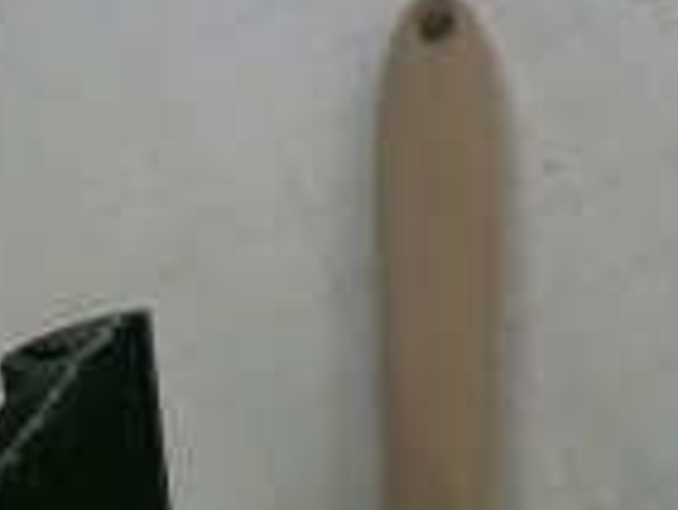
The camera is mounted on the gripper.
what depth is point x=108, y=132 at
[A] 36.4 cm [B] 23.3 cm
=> B
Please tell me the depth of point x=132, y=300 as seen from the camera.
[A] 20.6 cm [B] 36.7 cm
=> A
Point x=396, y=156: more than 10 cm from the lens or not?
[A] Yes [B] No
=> A
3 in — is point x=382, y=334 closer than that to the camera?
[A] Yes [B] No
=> B
